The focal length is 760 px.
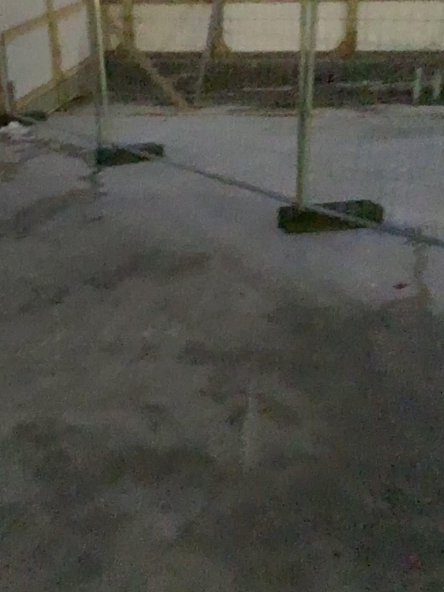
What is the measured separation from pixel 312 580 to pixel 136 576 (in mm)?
486

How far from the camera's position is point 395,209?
4803 mm

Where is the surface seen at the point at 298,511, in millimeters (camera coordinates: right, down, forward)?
(237, 670, 2367)

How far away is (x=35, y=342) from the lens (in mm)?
3488

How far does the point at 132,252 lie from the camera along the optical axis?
4.67m

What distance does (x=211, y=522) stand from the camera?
2.30m

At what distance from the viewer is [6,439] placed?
8.92 ft

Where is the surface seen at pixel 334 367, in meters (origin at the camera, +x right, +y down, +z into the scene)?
(0.48, 0.31, 3.27)

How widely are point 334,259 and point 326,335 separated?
105cm

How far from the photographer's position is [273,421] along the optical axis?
286 cm

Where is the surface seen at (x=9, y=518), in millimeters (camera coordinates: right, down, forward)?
(-652, 686, 2304)

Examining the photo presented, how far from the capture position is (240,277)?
4279mm

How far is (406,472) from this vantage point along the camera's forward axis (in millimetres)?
2569

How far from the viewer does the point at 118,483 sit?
8.15 feet

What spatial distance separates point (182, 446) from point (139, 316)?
1.19 metres
